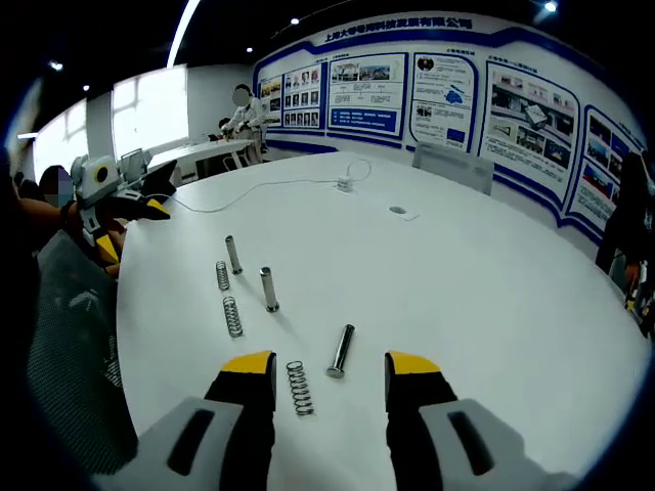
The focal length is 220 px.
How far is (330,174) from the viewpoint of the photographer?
731mm

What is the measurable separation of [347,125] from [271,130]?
1958 mm

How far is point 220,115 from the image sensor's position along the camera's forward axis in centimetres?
327.8

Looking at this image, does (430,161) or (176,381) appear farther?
(430,161)

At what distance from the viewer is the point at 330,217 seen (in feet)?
1.455

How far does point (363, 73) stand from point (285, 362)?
9.079 feet

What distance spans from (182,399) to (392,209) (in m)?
0.527

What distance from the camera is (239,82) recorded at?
3.128 m

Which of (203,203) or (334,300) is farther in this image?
(203,203)

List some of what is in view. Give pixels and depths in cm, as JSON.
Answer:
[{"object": "wall posters", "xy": [450, 92], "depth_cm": 134.9}]

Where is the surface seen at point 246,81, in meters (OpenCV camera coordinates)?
(-1.778, -3.592, 3.199)

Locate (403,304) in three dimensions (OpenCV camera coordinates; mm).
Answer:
(92, 65, 257)

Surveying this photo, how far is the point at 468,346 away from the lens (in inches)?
7.84

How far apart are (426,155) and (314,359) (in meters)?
1.062

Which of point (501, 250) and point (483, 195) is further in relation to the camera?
point (483, 195)

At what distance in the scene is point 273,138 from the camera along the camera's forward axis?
11.942 ft

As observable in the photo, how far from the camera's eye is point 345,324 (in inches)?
9.09

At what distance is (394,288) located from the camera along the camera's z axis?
0.919ft
